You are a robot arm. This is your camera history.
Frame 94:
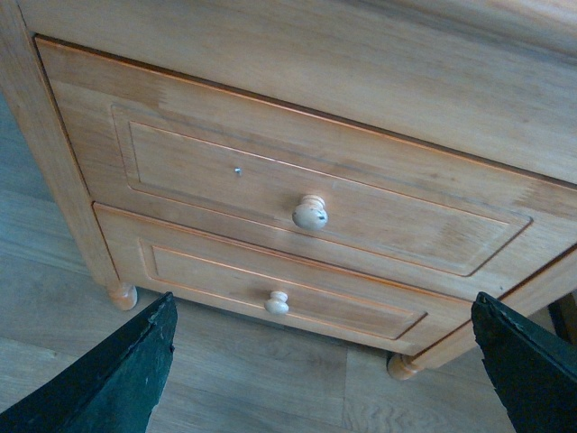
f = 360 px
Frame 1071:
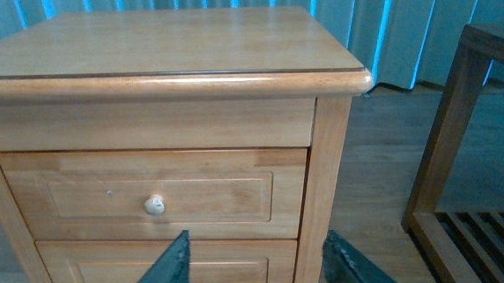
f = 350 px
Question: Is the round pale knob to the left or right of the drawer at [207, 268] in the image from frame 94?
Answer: right

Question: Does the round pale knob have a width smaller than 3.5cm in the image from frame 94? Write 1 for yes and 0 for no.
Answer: 1

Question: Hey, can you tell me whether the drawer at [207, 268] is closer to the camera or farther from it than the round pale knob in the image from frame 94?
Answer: farther

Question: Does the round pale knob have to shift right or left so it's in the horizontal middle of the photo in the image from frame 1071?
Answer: right

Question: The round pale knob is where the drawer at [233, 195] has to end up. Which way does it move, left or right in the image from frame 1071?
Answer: left

